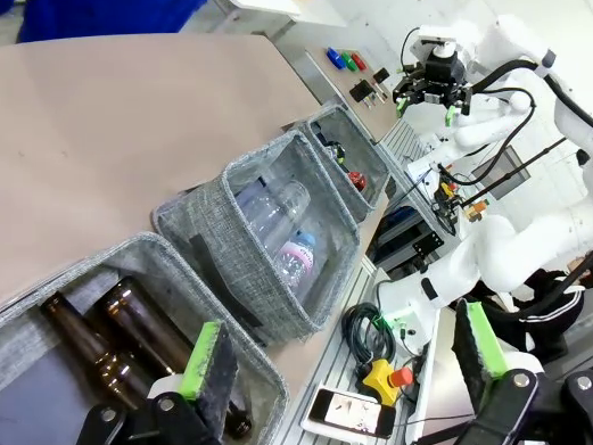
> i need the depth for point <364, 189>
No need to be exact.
~39 inches
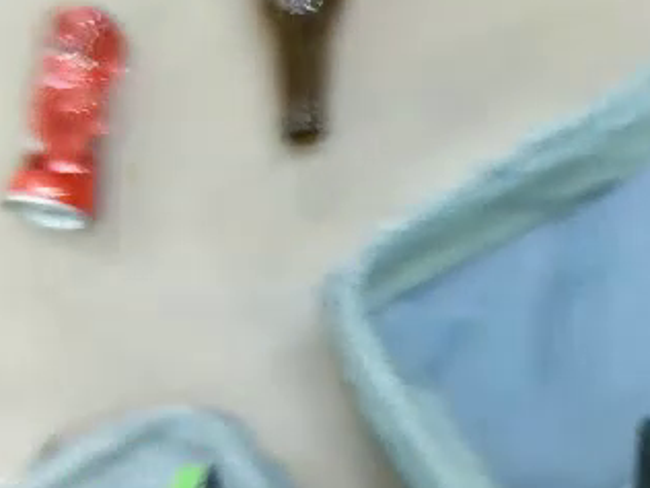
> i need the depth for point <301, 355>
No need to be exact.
~16 inches
